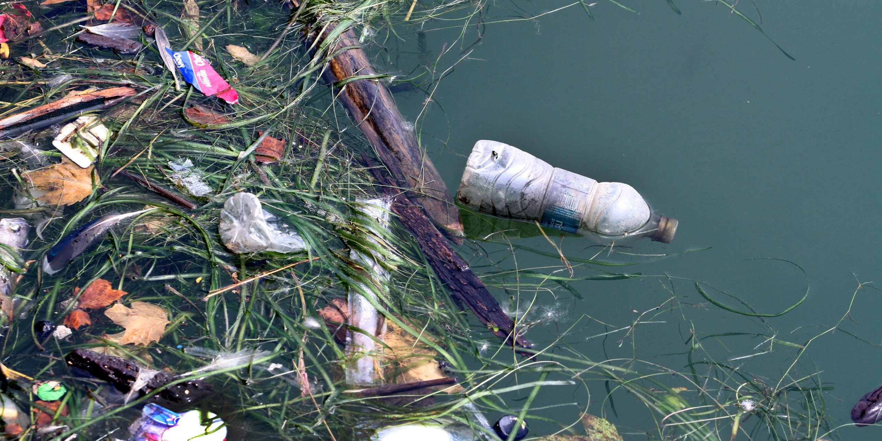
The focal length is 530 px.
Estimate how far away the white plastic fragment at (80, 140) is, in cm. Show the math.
Opposite edges: (98, 116), (68, 157)
True size ≈ 26.4 cm
Size in pixels = √((98 − 68)² + (157 − 116)²) = 51 px
Depth = focal length × true size ÷ size in pixels = 530 × 26.4 ÷ 51 = 274.4 cm
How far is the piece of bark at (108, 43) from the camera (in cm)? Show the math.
Opposite edges: (76, 38), (140, 48)
True size ≈ 38.4 cm
Size in pixels = √((140 − 76)² + (48 − 38)²) = 65 px
Depth = focal length × true size ÷ size in pixels = 530 × 38.4 ÷ 65 = 313.1 cm
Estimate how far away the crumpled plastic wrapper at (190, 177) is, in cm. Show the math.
Opposite edges: (170, 160), (206, 196)
True size ≈ 26.0 cm
Size in pixels = √((206 − 170)² + (196 − 160)²) = 51 px
Depth = focal length × true size ÷ size in pixels = 530 × 26.0 ÷ 51 = 270.2 cm
